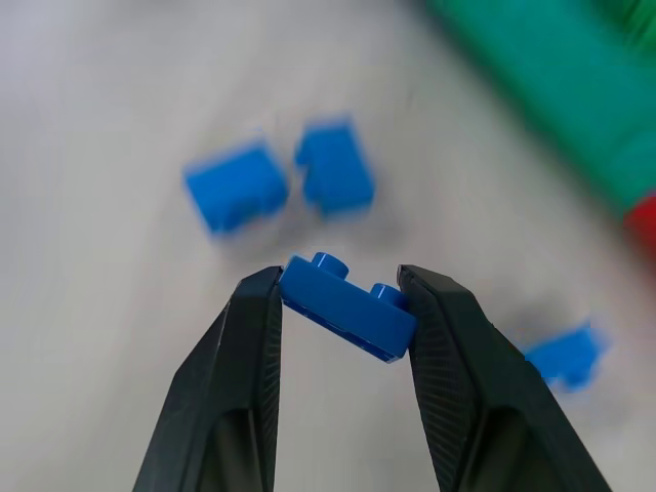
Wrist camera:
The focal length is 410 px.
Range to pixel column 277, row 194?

15.7 centimetres

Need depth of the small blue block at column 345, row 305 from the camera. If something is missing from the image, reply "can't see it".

8.8 centimetres

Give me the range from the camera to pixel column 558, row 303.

14.6 centimetres

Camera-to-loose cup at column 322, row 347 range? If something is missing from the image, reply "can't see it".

can't see it

